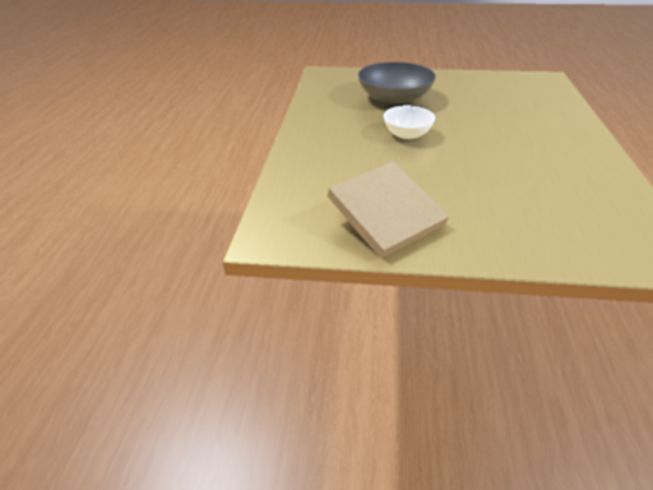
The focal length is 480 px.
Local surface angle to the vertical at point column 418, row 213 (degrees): 73
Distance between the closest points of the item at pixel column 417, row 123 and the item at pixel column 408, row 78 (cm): 6.3
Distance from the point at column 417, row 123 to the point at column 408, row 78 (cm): 25.0
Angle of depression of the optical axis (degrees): 39
